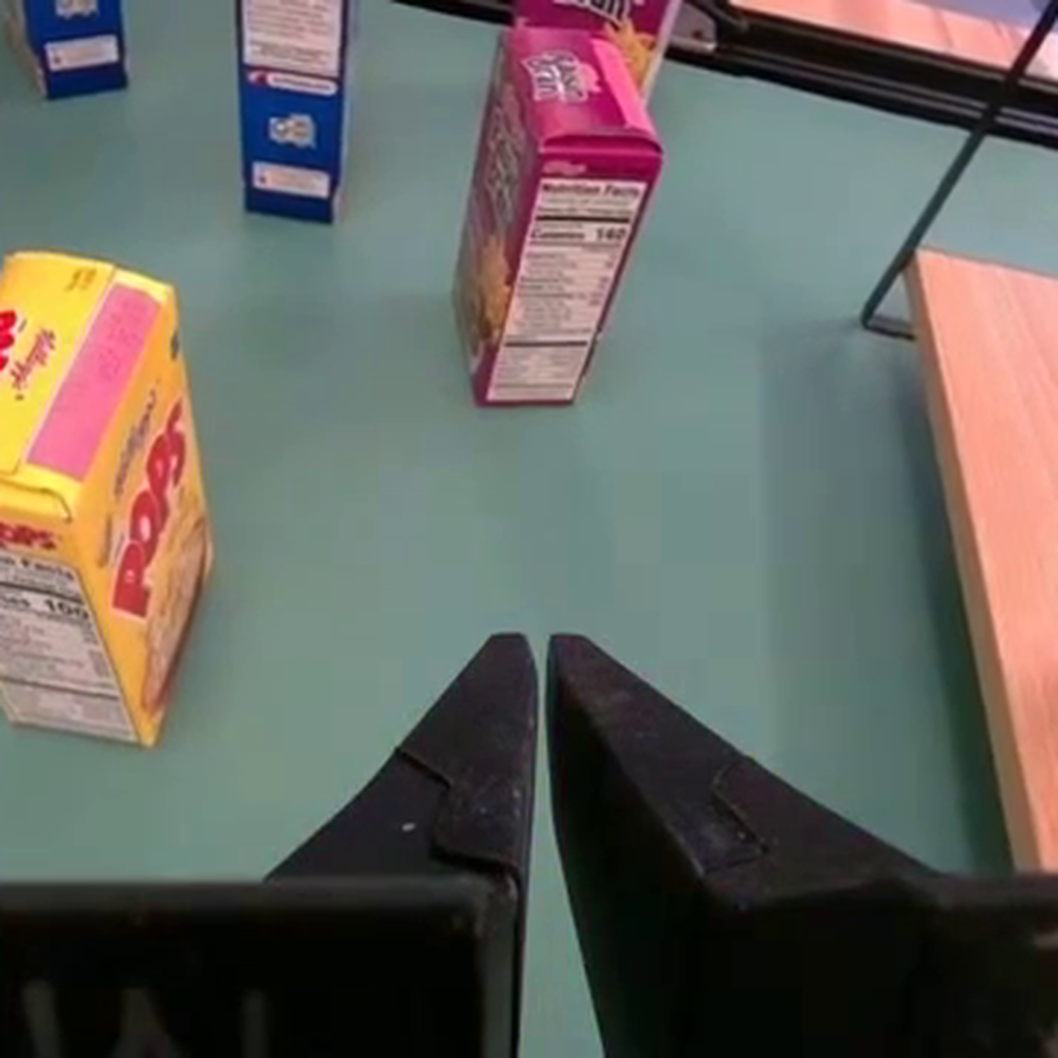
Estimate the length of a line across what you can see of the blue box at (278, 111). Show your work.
Physical size ≈ 4.3 cm
Edge pixels: (242, 111), (345, 111)
Size in the image = 345 - 242 = 103 px
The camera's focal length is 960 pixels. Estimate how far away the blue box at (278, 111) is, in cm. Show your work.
Distance = focal length * physical size / size in the image = 960 * 4.3 / 103 = 40.1 cm
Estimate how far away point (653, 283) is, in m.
0.453
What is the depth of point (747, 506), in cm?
37.9
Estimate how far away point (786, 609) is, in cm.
35.2
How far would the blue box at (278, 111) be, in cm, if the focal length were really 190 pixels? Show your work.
Distance = focal length * physical size / size in the image = 190 * 4.3 / 103 = 7.9 cm
